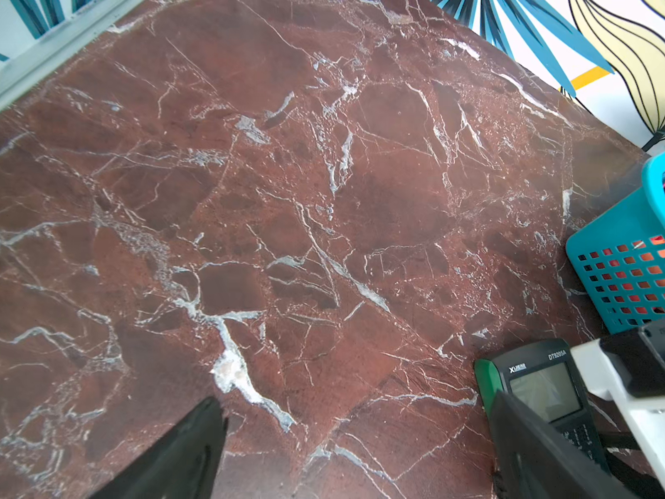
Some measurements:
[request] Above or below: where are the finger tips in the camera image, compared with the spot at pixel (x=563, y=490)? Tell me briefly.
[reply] In the camera image, the finger tips are above the spot at pixel (x=563, y=490).
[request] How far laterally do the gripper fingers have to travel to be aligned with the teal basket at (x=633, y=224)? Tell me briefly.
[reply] 23 centimetres to the right or so.
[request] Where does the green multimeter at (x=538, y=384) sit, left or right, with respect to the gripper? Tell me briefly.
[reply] Right!
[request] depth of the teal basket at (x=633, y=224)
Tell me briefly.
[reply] 23 centimetres, roughly.
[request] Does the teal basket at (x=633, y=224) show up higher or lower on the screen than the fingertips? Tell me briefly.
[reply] In the photo, the teal basket at (x=633, y=224) appears higher than the fingertips.
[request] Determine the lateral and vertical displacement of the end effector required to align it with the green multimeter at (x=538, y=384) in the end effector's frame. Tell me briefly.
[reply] Move 14 centimetres to the right and 10 centimetres down.
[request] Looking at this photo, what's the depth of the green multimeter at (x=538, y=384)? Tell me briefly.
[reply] I'd estimate 21 centimetres.
